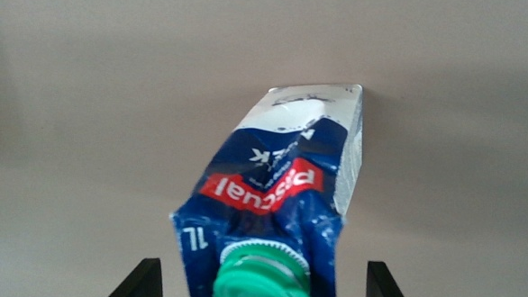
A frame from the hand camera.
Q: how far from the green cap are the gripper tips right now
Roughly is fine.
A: I'd put it at 58 mm.
